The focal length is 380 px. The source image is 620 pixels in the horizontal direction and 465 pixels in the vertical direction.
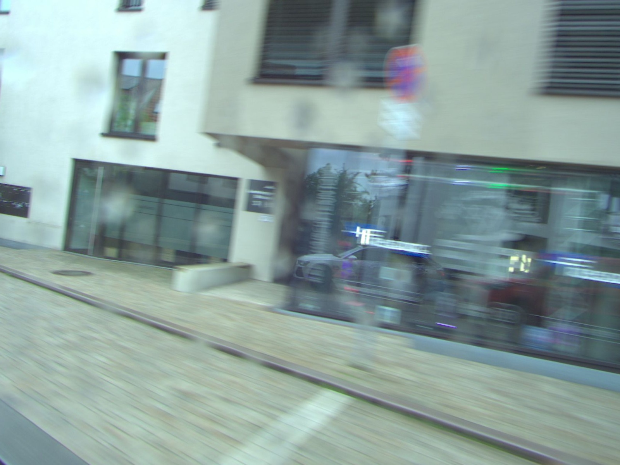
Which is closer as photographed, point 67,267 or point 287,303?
point 287,303

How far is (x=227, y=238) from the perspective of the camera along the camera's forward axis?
1003 centimetres

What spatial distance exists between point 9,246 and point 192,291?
7.82 meters

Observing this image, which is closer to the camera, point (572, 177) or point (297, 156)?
point (572, 177)

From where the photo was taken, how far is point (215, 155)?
1012 centimetres

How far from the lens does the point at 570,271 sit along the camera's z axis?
547cm

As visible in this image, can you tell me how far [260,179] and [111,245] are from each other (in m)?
6.48

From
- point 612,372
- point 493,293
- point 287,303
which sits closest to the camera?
point 612,372

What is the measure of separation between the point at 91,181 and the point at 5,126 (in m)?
3.19

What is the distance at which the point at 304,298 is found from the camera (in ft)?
22.6

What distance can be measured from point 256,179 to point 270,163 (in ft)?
3.13

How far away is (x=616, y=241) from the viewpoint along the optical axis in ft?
17.5

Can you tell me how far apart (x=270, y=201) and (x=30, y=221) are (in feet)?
26.1

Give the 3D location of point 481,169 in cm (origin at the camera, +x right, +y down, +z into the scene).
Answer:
(267, -94, 613)

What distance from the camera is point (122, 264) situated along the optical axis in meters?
10.3

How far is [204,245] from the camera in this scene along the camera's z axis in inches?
402

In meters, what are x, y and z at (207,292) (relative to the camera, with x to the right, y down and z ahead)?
(-2.00, 1.13, 7.33)

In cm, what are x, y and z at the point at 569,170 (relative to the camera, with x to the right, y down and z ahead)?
(366, -84, 558)

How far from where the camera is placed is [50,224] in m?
11.4

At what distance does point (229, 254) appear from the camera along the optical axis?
9952 millimetres

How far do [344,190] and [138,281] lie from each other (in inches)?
184

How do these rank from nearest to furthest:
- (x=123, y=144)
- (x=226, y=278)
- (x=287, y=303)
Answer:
(x=287, y=303)
(x=226, y=278)
(x=123, y=144)
